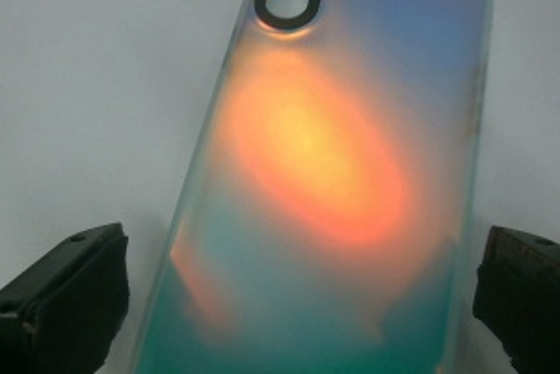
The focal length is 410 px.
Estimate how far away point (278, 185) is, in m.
0.12
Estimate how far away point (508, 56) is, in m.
0.13
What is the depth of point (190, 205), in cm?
11.6
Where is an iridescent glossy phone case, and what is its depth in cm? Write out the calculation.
Pixel: (313, 233)
Opposite edges: (175, 208), (468, 236)
Apparent size = √((468 - 175)² + (236 - 208)²) = 294 px
True size ≈ 8.2 cm
Depth = focal length × true size / apparent size = 410 × 8.2 / 294 = 11.4 cm
